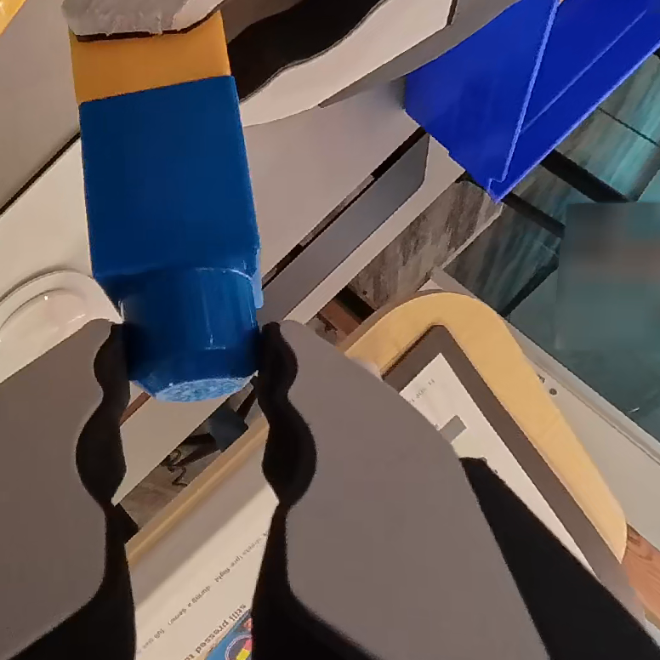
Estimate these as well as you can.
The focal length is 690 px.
A string stretched from the blue block at (167,190) to the yellow block at (149,66) would measure 1.0 inches.
Comparing how far the blue block at (167,190) and the point at (578,475) are from the camera, the farther is the point at (578,475).
The yellow block at (149,66) lies at roughly 5.2 inches from the camera.
The image puts the point at (588,443) at a depth of 167.1 inches.
The distance from the point at (578,475) to the point at (423,6) is 11.1 inches.
From the look of it, the point at (428,472) is 3.7 inches from the camera.
Between the point at (423,6) and the point at (53,44), the one more in the foreground is the point at (423,6).
